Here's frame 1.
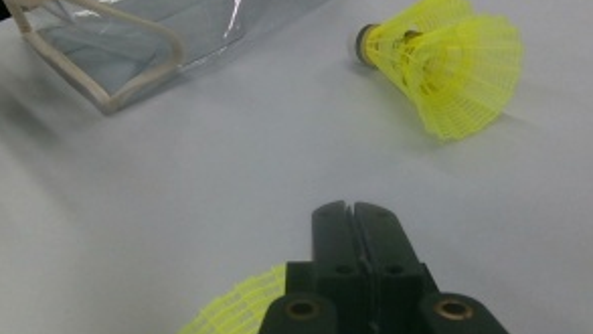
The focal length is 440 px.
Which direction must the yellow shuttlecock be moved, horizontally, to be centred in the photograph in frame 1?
left
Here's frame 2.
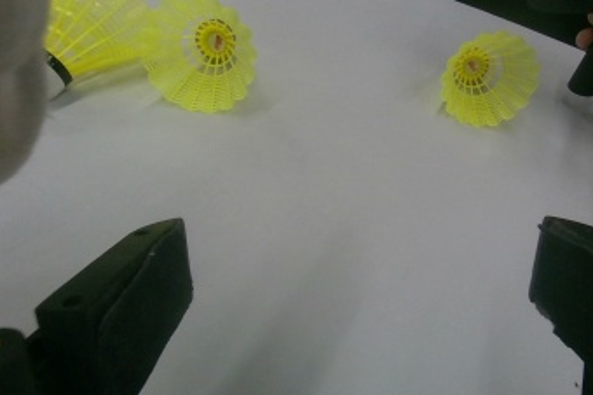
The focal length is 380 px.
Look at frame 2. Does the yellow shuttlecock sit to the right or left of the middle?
right
